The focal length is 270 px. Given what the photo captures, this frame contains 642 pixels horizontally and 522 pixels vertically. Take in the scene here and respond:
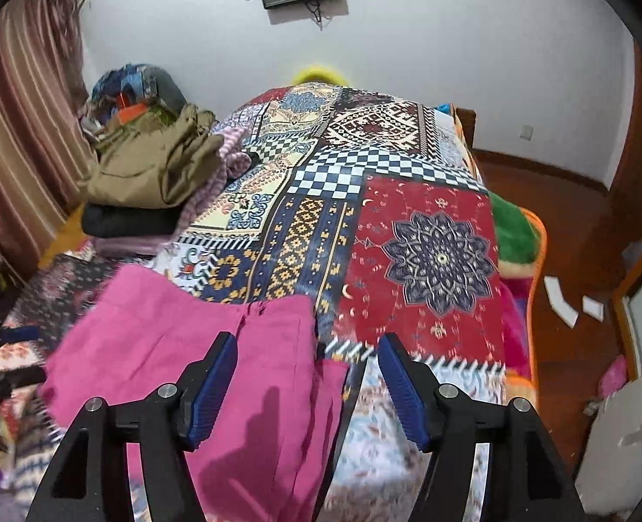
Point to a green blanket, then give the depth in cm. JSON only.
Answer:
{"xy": [518, 232], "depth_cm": 25.5}

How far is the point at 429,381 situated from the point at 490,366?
0.506 ft

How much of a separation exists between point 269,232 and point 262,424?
0.20 metres

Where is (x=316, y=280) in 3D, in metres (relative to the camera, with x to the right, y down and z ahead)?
(-0.004, 0.018, 0.247)

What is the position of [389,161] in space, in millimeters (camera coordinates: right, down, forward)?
(93, -135, 338)

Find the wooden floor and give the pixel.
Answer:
(574,245)

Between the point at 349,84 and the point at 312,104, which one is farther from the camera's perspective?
the point at 349,84

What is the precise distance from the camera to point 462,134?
0.64 meters

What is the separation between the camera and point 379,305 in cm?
23.2

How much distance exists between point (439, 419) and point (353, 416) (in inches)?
4.90

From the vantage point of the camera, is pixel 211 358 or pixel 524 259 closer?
pixel 211 358

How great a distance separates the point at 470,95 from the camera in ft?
3.63

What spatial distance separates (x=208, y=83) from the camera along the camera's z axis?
4.287 feet

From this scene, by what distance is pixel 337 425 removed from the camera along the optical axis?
153mm

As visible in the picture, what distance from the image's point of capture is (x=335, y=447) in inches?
5.98

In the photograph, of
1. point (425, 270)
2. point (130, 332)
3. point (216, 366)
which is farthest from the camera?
point (425, 270)

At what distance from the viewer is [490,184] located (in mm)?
1214

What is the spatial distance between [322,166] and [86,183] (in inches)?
15.98

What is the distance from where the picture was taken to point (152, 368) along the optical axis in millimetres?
150
